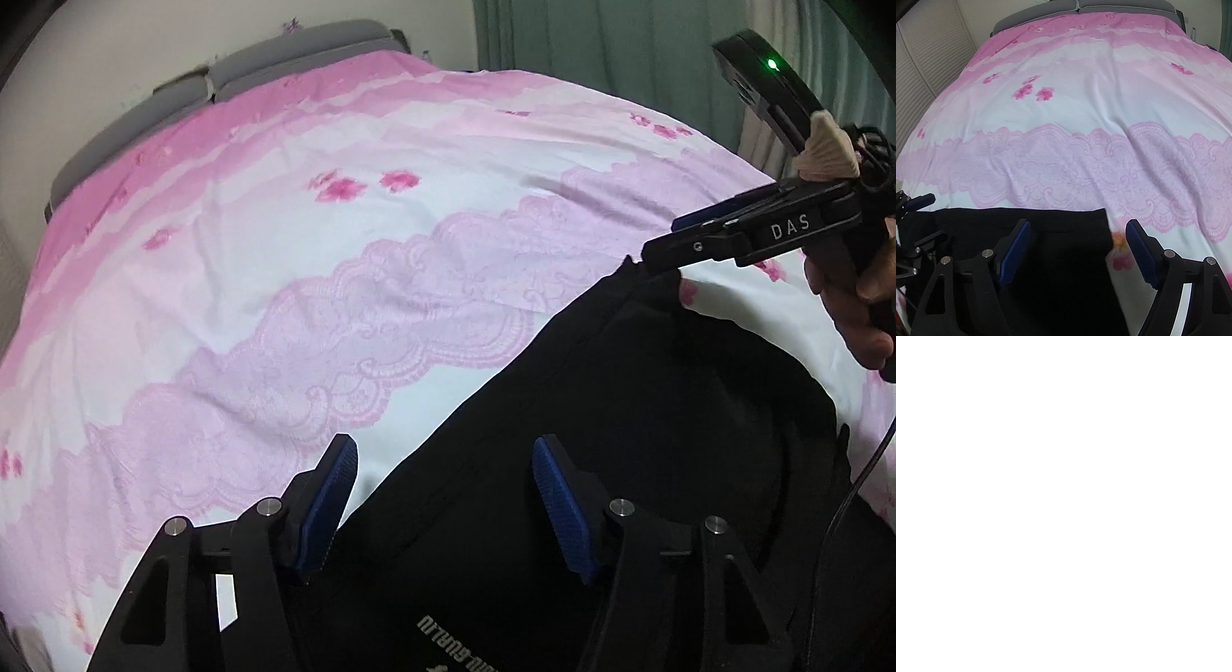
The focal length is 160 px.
Operator: How far back from the lens is the bedsheet at (1101,116)?
Robot: about 212 mm
Operator: distance point (1066,68) and the bedsheet at (1101,116)
Robot: about 177 mm
Operator: What's the range from the camera to point (991,142)?
Robot: about 239 mm
Operator: What's the range from the camera to point (1084,304)?
Robot: about 109 mm
Operator: how far between point (1066,136) and point (991,142)
Robot: about 125 mm
Operator: How much more distant from the viewpoint is point (1000,227) than point (1081,305)?
Robot: about 53 mm
Operator: Please report how much more distance separates the camera from point (1024,58) than from point (1066,68).
Robot: about 175 mm
Operator: the depth at point (1066,136)?
Robot: about 213 mm
